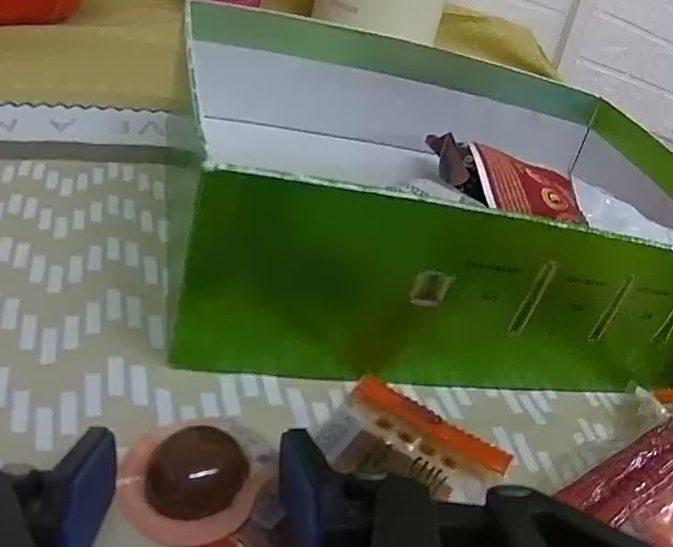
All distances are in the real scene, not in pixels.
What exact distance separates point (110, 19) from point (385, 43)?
285 millimetres

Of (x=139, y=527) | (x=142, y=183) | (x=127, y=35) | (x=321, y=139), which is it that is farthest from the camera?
(x=127, y=35)

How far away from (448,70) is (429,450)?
258 mm

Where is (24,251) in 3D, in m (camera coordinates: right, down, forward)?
(-0.113, -0.009, 0.220)

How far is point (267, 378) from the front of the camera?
203 mm

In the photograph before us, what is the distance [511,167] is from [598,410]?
0.424 ft

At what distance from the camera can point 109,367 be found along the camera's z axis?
7.33 inches

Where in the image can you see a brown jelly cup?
(194,478)

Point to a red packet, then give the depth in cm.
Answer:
(524, 181), 30.8 cm

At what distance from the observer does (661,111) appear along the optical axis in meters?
0.953

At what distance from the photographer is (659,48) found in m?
0.880

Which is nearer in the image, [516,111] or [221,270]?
[221,270]

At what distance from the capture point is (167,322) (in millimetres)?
205

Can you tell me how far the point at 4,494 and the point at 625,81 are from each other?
100.1cm

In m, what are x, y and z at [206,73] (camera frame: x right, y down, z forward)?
(-0.069, -0.111, 0.345)

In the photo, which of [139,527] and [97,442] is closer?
[97,442]

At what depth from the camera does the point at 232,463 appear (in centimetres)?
15.6

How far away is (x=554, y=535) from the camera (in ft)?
0.296

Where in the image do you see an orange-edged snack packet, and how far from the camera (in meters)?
(410, 440), 0.188 meters

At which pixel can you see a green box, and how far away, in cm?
(463, 307), 20.2 cm

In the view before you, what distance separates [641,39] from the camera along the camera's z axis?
86.0 cm
